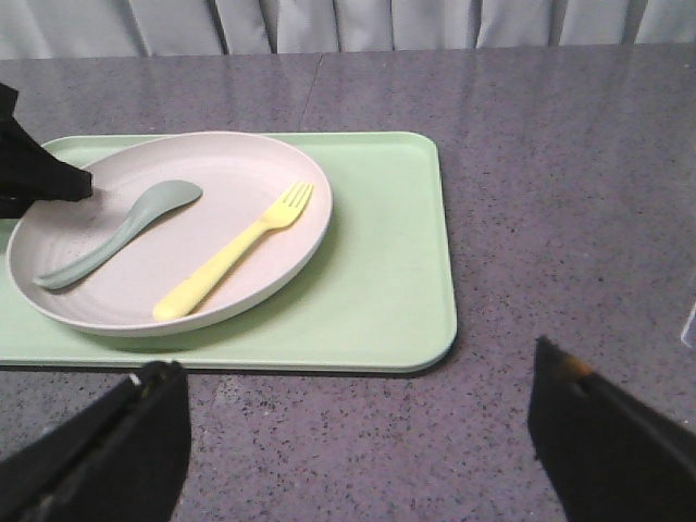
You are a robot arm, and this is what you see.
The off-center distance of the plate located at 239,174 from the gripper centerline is 9.5 cm left.
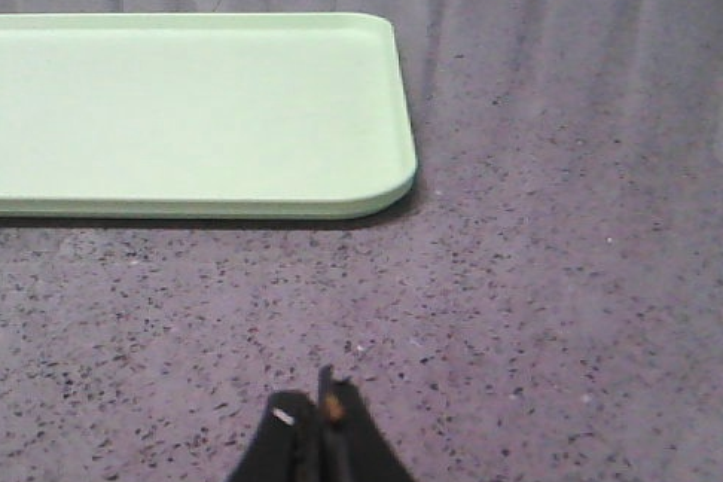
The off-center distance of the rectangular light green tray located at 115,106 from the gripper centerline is 10.3 cm left.
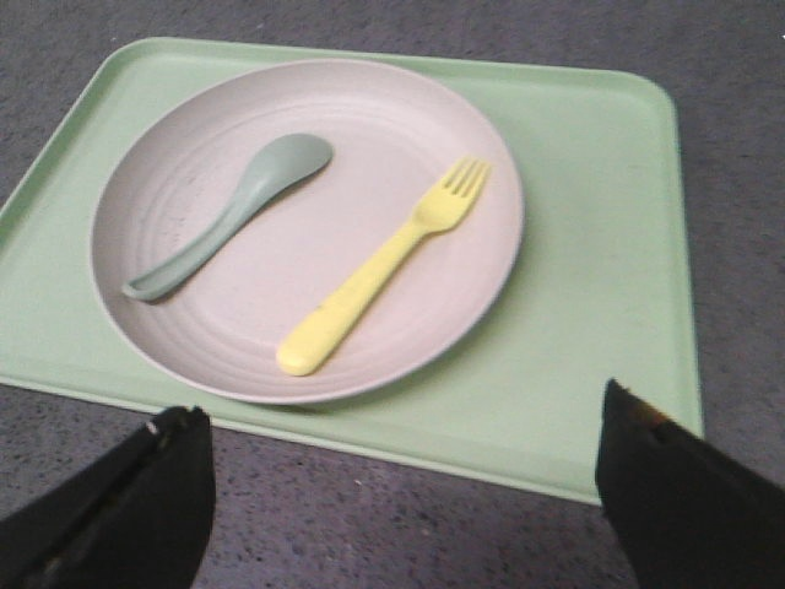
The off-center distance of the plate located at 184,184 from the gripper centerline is 12.6 cm left.
